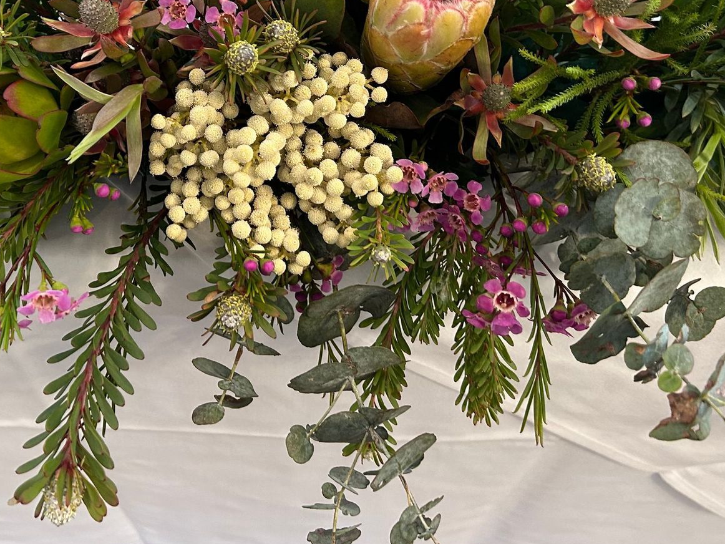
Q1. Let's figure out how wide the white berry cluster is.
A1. 11.6 centimetres

